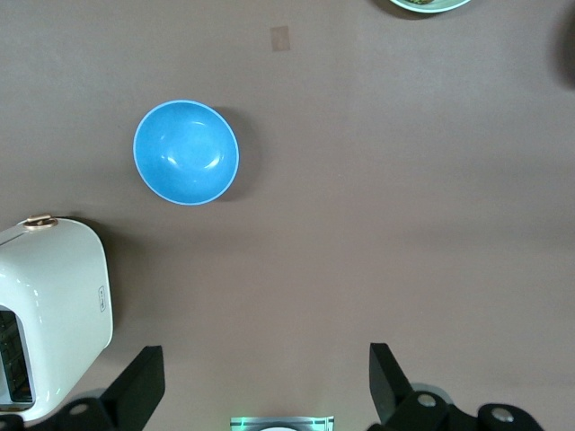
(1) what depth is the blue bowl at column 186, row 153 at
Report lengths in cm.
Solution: The blue bowl at column 186, row 153 sits about 48.6 cm away.
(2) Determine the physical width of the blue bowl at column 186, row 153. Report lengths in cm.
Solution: Somewhere near 13.3 cm.
